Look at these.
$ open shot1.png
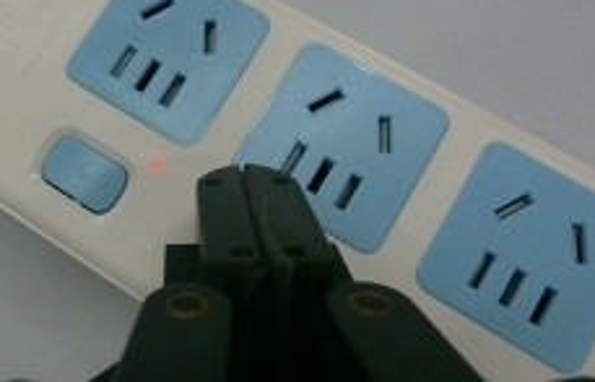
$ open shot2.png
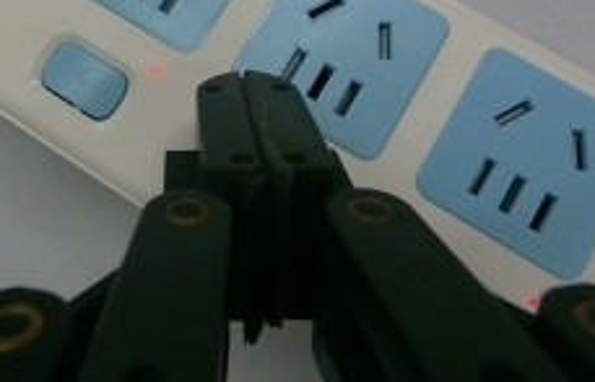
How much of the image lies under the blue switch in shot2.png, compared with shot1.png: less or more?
more
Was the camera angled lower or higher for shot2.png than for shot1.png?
lower
